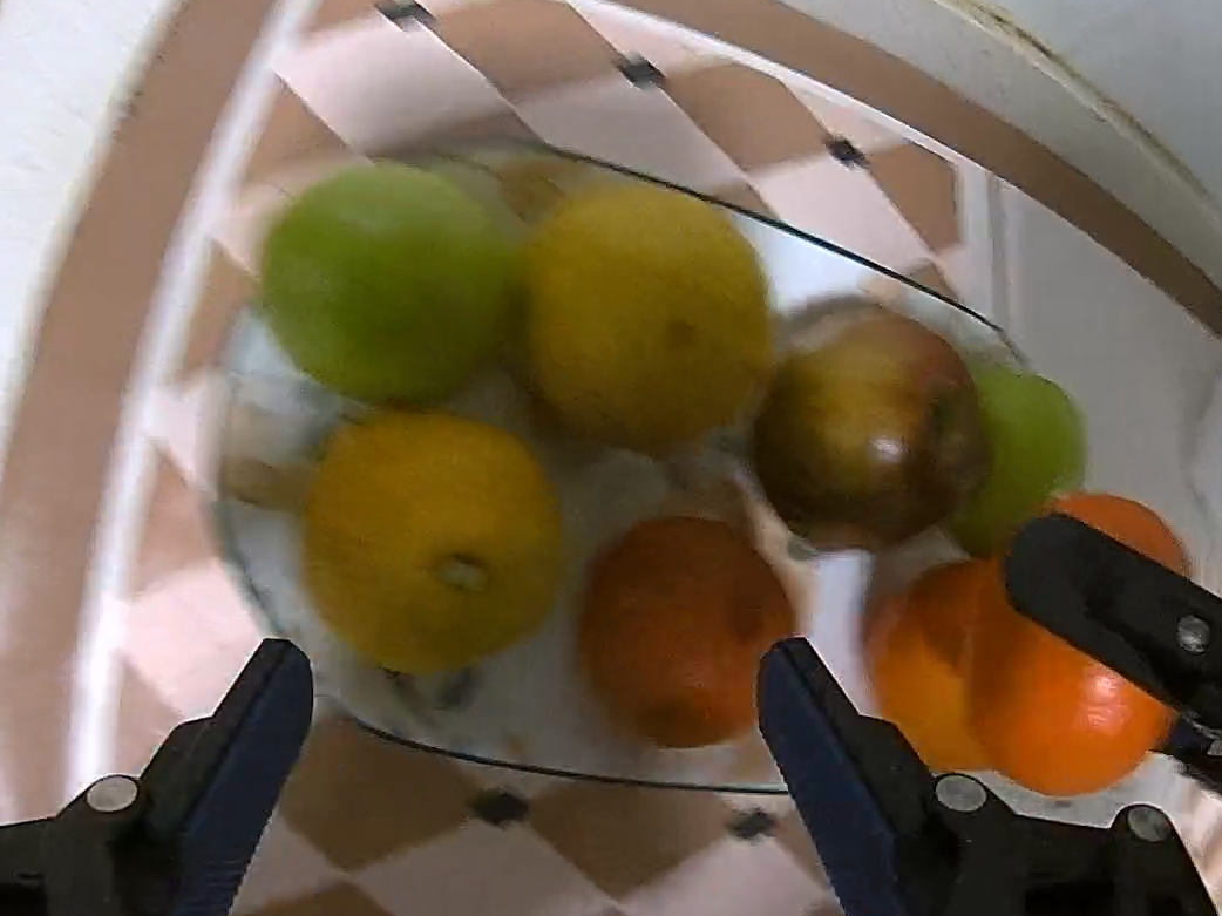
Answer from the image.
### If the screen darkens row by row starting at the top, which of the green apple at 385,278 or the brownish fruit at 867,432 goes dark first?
The green apple.

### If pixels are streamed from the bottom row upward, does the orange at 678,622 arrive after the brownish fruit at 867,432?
No.

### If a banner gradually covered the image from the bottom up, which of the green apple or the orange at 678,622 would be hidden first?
The orange.

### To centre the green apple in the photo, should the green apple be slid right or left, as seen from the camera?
Right.

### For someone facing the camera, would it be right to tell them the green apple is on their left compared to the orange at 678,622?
No.

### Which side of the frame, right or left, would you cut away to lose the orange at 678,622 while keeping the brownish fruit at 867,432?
Left.

